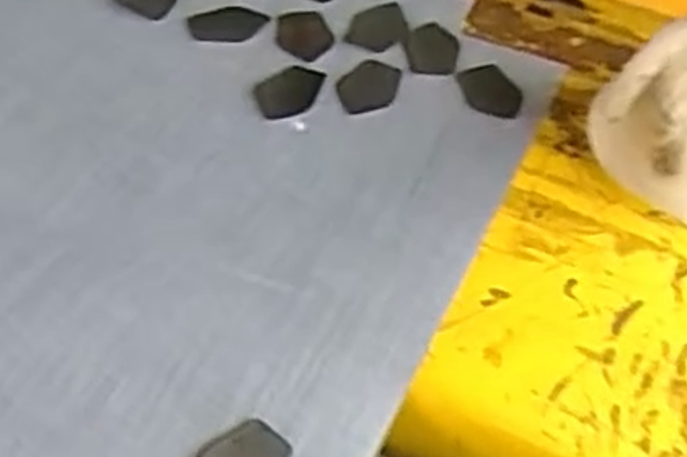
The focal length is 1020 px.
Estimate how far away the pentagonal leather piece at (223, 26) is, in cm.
73.8
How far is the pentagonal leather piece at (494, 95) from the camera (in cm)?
70.5
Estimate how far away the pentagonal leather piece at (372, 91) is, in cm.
70.1
